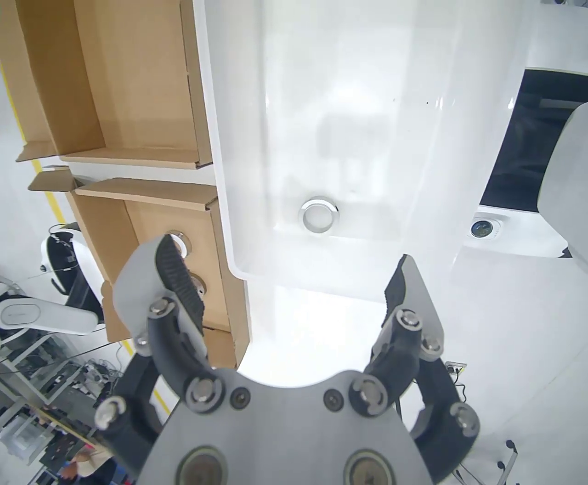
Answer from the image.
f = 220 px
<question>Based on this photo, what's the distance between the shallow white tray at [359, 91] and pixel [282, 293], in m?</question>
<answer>roughly 0.283 metres</answer>
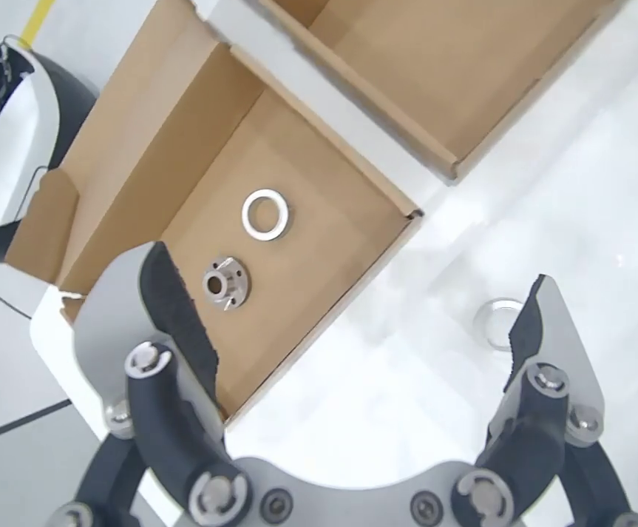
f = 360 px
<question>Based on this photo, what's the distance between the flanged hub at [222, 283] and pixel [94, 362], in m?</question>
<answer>roughly 0.283 metres</answer>
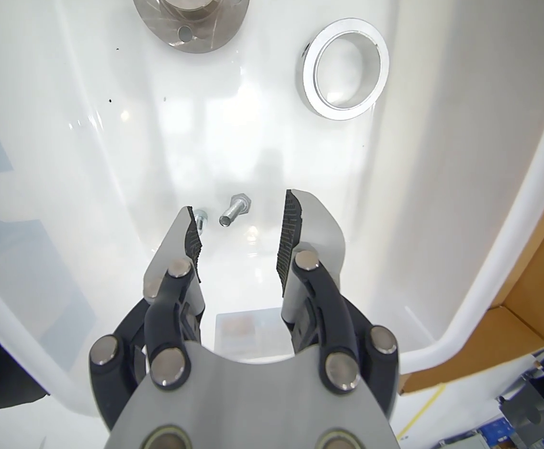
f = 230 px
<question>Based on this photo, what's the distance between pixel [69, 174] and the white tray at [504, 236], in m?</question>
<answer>roughly 0.225 metres</answer>
